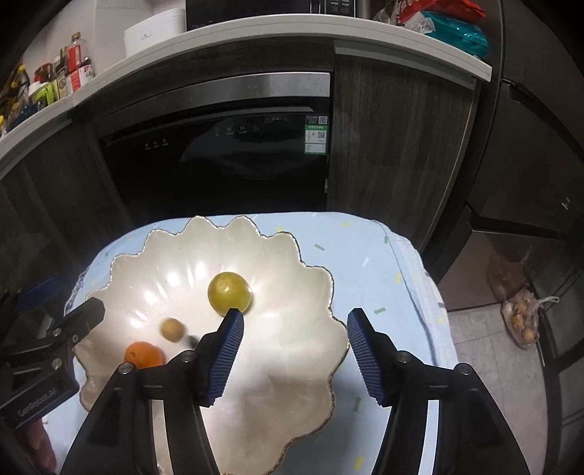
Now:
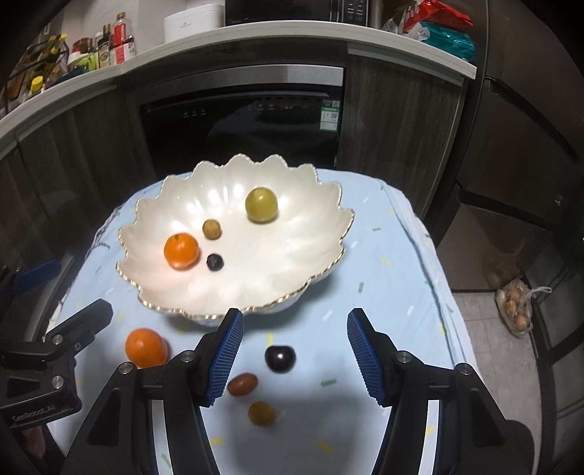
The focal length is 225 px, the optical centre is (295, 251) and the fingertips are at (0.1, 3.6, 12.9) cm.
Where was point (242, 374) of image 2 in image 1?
out of view
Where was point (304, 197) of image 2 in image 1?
[286, 279]
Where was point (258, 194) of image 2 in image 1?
[222, 285]
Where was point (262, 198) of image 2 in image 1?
[229, 289]
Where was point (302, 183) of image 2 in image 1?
[280, 257]
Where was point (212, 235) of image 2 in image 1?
[174, 338]
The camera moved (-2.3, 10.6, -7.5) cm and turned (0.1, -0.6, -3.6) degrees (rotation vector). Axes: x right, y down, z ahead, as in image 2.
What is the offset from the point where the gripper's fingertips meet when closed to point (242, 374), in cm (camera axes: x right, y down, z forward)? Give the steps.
In image 1: out of view, so can't triangulate
Depth by eye ≈ 17.2 cm
Right of the camera ≈ -4.6 cm
Down from the camera ≈ 10.7 cm
Offset = (right, down, depth) − fingertips = (-4.6, 10.7, 17.2) − (0.1, 3.6, 12.9) = (-4.7, 7.1, 4.3) cm
Between the fingers? no
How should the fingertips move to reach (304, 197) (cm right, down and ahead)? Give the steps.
In image 1: (286, 279)
Lens distortion: small
With the camera's turn undone = (286, 279) rotated by (-0.1, 0.6, 3.6) degrees = (287, 279)
Disparity in y = 279 − 197 = 82 px
Pixels from centre = 279 − 251 = 28 px
Depth = (focal length × move down − pixels from centre × move ahead) ÷ disparity = (225 × 10.6 − 28 × (-7.5)) ÷ 82 = (2385 − (-210)) ÷ 82 = 2595 ÷ 82 = 31.6 cm
Right of the camera ≈ 1.4 cm
Down from the camera ≈ -7.7 cm
Offset = (right, down, depth) − fingertips = (1.4, -7.7, 31.6) − (0.1, 3.6, 12.9) = (1.3, -11.3, 18.7) cm
Between the fingers? no
